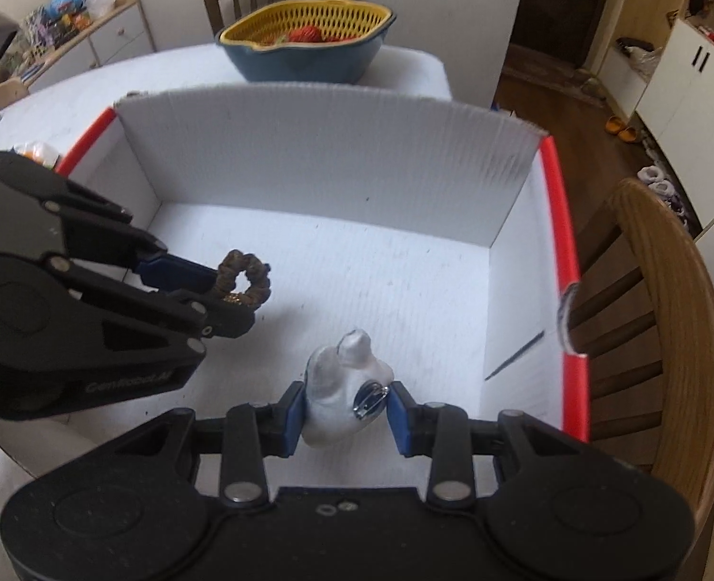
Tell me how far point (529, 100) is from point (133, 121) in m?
2.21

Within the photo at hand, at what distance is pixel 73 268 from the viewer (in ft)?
0.28

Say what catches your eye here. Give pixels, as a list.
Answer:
- low shelf (94, 33)
- white-covered table (71, 104)

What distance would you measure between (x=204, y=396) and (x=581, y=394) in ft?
0.65

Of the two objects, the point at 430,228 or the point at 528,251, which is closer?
the point at 528,251

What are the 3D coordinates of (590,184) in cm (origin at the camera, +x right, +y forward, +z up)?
(114.1, 140.5, 52.8)

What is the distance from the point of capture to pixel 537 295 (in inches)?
5.81

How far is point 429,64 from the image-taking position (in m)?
0.39

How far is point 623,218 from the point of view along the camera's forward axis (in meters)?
0.32

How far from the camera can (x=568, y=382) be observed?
103 millimetres

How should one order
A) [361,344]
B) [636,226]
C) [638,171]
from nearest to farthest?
[361,344], [636,226], [638,171]

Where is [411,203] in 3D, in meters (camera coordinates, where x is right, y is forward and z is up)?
(0.037, 0.232, 0.058)

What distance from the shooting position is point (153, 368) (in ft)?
0.30

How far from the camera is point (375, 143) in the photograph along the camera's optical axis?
0.644 feet

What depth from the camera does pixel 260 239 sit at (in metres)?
0.25

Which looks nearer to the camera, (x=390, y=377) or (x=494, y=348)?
(x=390, y=377)

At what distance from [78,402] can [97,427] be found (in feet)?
0.55

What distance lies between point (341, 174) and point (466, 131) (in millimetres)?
85
